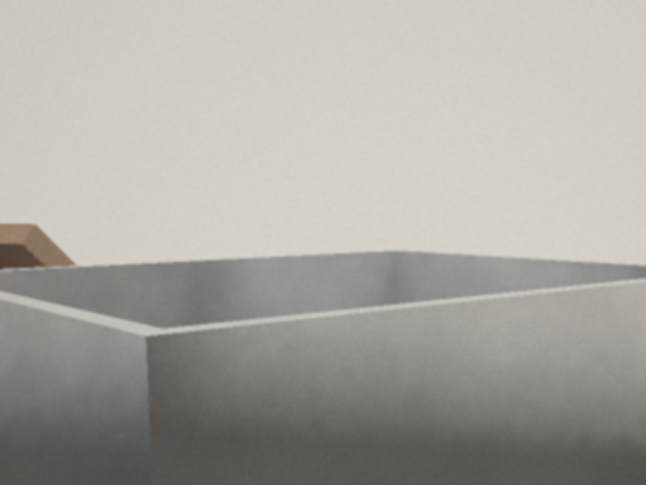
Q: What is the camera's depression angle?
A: 3 degrees
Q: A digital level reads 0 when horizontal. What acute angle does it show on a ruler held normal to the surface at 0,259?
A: 49 degrees
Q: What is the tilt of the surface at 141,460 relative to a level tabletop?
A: 90 degrees
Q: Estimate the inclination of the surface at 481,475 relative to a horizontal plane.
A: 90 degrees
